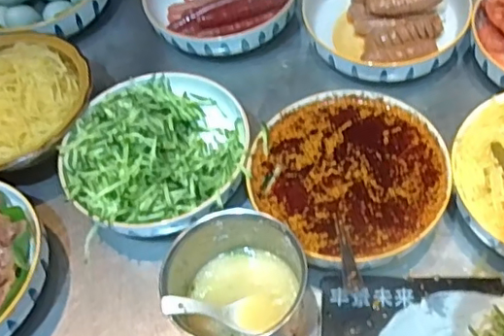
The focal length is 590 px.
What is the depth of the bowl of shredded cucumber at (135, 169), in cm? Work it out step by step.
Endpoints: (58, 152), (248, 152)
Physical span ≈ 22.9 cm
Span in the image = 248 - 58 = 190 px
Distance = focal length * physical span / span in the image = 590 * 22.9 / 190 = 71.1 cm
